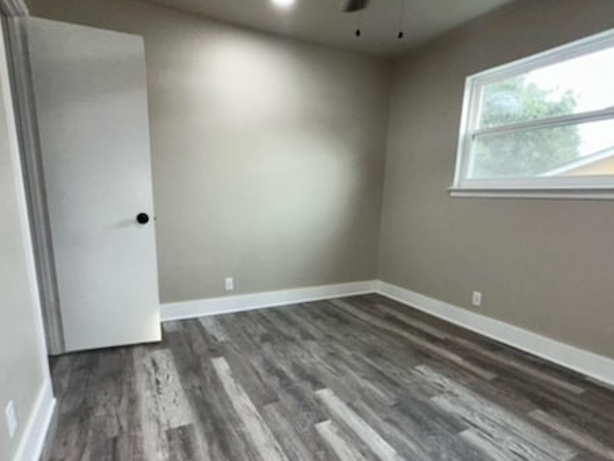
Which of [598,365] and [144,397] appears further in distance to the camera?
[598,365]

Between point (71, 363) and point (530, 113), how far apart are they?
3.74 m

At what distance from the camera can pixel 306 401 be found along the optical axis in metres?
1.91

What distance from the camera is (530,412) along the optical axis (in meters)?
1.89

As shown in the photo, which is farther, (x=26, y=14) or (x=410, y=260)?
(x=410, y=260)

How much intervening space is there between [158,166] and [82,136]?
73 centimetres

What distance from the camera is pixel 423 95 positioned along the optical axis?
12.0ft

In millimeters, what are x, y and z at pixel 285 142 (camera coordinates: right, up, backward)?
(-213, 825, -3527)

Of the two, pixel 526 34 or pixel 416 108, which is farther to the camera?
pixel 416 108

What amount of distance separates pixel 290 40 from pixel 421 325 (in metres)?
2.87

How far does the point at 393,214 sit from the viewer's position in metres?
4.02

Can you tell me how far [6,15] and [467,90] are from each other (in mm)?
3281

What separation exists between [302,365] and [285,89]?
2.51 m

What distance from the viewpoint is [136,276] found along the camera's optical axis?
2.51 m

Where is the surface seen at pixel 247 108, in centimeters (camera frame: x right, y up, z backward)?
(-54, 108, -333)

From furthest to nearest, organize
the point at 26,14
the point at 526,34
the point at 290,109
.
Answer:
the point at 290,109
the point at 526,34
the point at 26,14

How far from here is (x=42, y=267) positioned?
230cm

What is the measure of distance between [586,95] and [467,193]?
3.25 feet

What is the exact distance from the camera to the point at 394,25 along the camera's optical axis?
3183 mm

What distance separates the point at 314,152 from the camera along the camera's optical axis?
369cm

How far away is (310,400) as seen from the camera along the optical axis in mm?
1924

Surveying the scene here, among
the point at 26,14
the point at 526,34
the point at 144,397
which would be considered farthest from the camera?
the point at 526,34

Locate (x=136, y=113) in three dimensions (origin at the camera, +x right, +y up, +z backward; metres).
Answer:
(-1.13, 0.76, -2.41)
